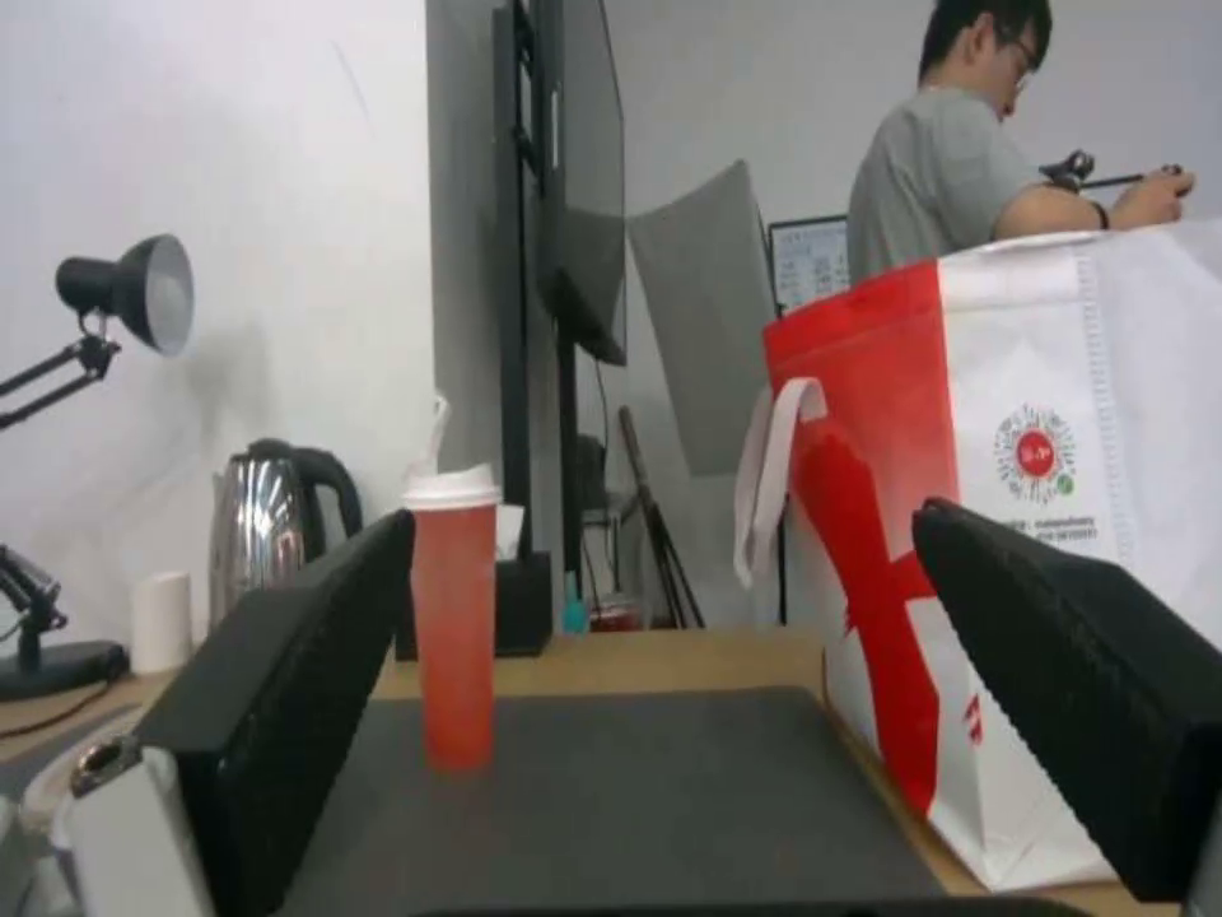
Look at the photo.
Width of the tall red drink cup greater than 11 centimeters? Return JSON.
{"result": false}
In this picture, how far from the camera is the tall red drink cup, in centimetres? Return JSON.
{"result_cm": 52.1}
